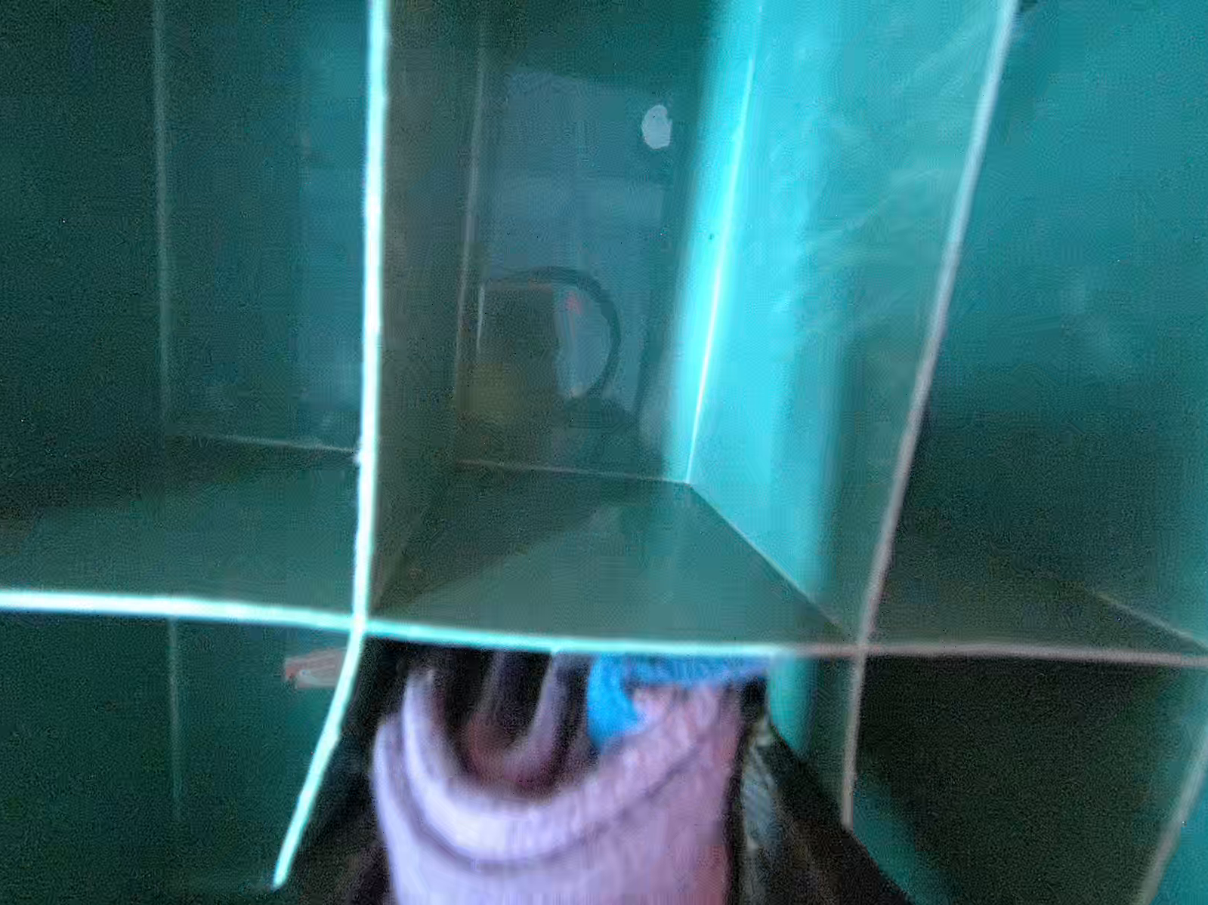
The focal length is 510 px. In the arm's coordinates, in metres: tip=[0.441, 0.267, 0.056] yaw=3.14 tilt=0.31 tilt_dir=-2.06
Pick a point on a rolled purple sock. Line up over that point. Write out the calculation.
Rolled purple sock: pixel (542, 801)
Where the gripper would land: (557, 616)
Offset right in the picture ≈ -0.008 m
Offset up in the picture ≈ 0.020 m, ignoring height (the point only appears below the landing spot because of the viewpoint)
Picture right, in the arm's axes = (cos(yaw), sin(yaw)) = (cos(3.14), sin(3.14)) = (-1.000, 0.002)
Picture up, in the arm's axes = (-sin(yaw), cos(yaw)) = (-0.002, -1.000)
Move = offset right · picture right + offset up · picture up = -0.008 · (-1.000, 0.002) + 0.020 · (-0.002, -1.000) = (0.008, -0.020) m
Target = tip + move = (0.441, 0.267) + (0.008, -0.020) = (0.449, 0.247) m
Length of the move = √(0.008² + (-0.020)²) = 0.022 m
Already lined up (within 0.02 m)? 0.022 ≥ 0.02, so no
